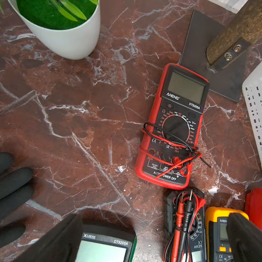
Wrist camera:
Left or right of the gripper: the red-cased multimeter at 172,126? right
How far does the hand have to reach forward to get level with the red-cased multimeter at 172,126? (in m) 0.157
